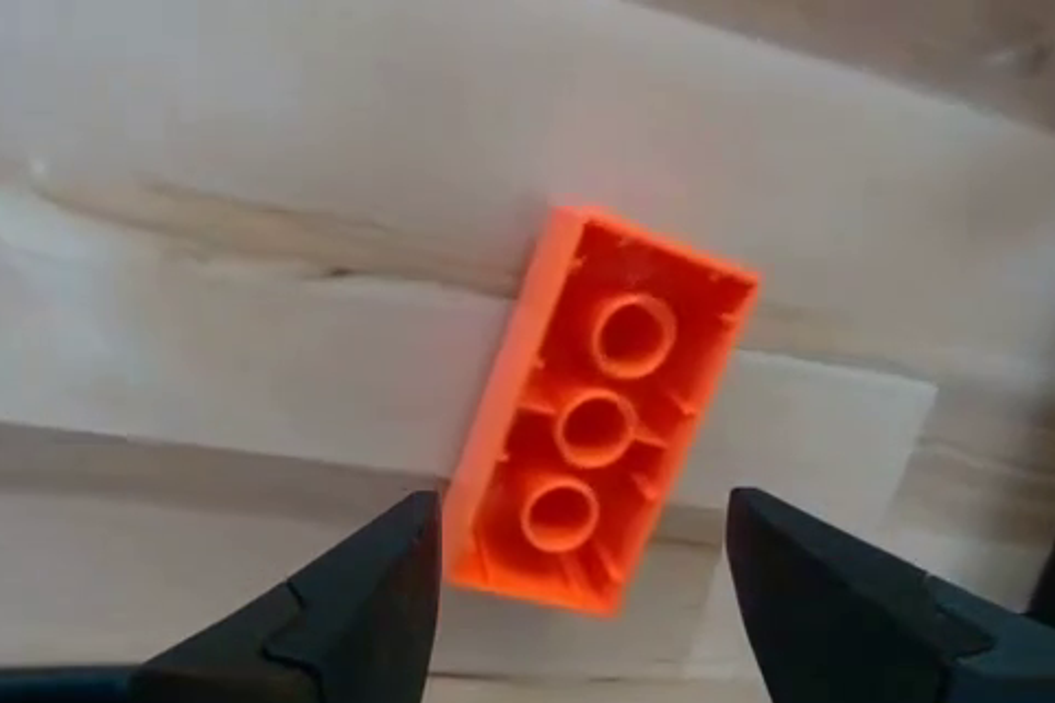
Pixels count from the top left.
Do you know how wide the red block located at (603, 412) is (centimeters)? Answer: 4 cm
How big is the red block located at (603, 412) along its longest side (centimeters)? Answer: 7 cm
